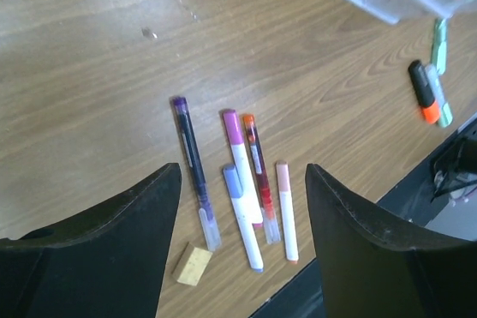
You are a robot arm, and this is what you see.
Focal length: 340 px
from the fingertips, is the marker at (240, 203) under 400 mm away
Yes.
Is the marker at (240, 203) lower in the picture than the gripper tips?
Yes.
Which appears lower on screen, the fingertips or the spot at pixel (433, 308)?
The spot at pixel (433, 308).
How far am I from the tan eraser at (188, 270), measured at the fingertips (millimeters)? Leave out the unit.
182
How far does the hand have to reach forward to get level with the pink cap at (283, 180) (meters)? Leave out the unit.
0.100
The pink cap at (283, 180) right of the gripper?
Yes.
